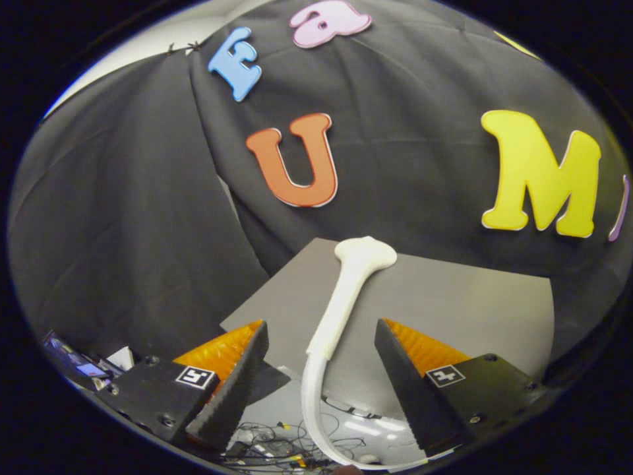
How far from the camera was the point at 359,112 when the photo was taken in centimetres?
39.0

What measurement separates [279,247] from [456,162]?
2.188 feet

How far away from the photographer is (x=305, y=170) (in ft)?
1.878

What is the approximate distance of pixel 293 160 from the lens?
56.8 cm

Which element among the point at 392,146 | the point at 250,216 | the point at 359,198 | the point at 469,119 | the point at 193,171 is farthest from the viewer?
the point at 250,216

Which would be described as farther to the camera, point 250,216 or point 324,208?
point 250,216

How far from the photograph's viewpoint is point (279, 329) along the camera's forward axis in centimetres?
28.3

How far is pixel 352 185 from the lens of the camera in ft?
1.740

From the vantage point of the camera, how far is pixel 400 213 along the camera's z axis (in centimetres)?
50.3

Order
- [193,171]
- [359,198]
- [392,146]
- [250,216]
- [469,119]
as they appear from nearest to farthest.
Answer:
1. [469,119]
2. [392,146]
3. [359,198]
4. [193,171]
5. [250,216]

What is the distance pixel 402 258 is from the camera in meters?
0.366

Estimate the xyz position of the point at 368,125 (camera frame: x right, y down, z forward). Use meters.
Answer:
(0.113, -0.290, 0.402)

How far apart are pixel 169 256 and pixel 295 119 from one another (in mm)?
666

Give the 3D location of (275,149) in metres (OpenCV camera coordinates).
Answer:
(-0.121, -0.296, 0.566)

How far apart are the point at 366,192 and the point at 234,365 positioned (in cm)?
51.4

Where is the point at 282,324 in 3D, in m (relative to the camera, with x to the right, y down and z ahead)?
(-0.052, 0.149, 0.290)

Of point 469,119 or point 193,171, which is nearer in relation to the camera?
point 469,119

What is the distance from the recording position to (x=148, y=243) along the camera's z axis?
0.568 metres

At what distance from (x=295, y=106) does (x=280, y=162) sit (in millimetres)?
203

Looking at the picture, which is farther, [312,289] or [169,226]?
[169,226]

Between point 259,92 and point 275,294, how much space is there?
1.983 ft

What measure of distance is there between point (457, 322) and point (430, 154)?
0.376m

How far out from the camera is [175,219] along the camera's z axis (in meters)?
0.622
